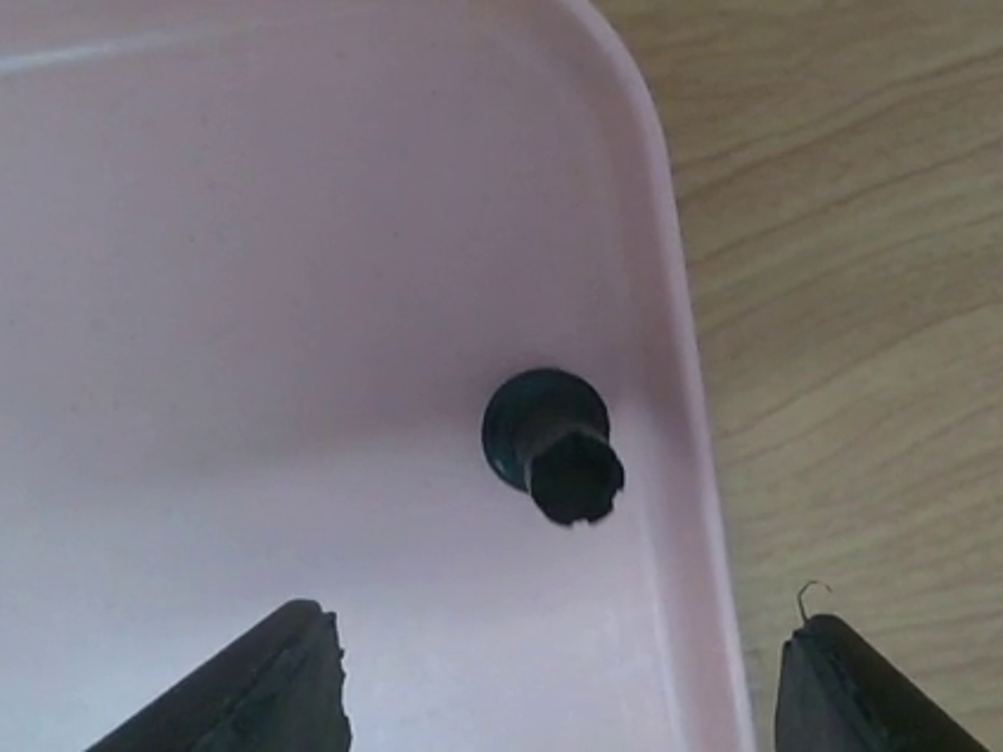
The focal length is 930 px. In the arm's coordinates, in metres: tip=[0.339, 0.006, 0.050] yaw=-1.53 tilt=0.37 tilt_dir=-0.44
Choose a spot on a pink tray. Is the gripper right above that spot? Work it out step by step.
Pink tray: at (193, 231)
Going straight down, the gripper lands at: (527, 541)
Offset right in the picture ≈ -0.043 m
Offset up in the picture ≈ 0.045 m
Picture right, in the arm's axes = (cos(yaw), sin(yaw)) = (cos(-1.53), sin(-1.53)) = (0.041, -0.999)
Picture up, in the arm's axes = (-sin(yaw), cos(yaw)) = (0.999, 0.041)
Move = offset right × picture right + offset up × picture up = -0.043 × (0.041, -0.999) + 0.045 × (0.999, 0.041) = (0.043, 0.045) m
Target = tip + move = (0.339, 0.006) + (0.043, 0.045) = (0.382, 0.051) m
Distance to move = √(0.043² + 0.045²) = 0.062 m
Lined up (within 0.02 m)? 0.062 ≥ 0.02, so no
